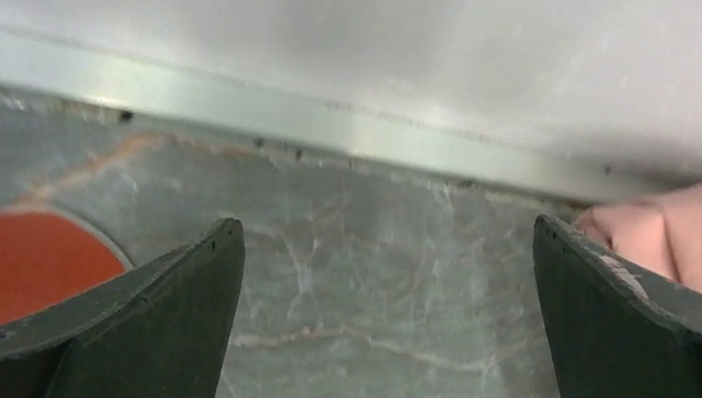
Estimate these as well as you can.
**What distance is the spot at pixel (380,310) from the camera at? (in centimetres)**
approximately 21.9 centimetres

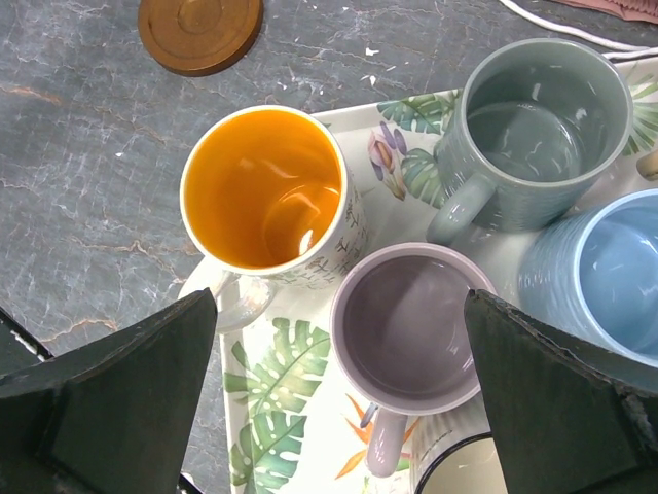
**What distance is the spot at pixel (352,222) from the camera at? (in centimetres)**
approximately 23.9 centimetres

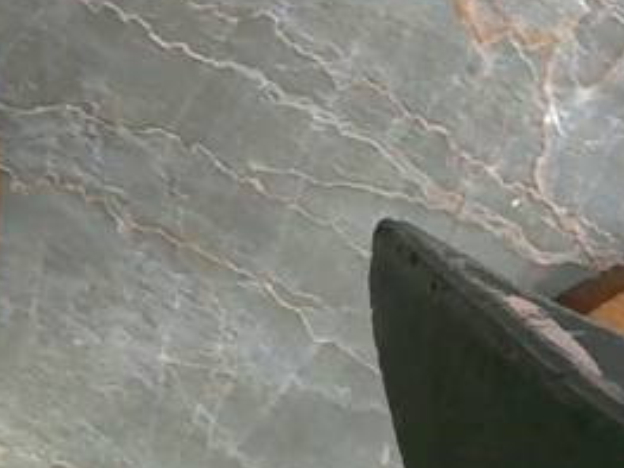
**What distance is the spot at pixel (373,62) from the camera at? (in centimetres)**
approximately 20.9 centimetres

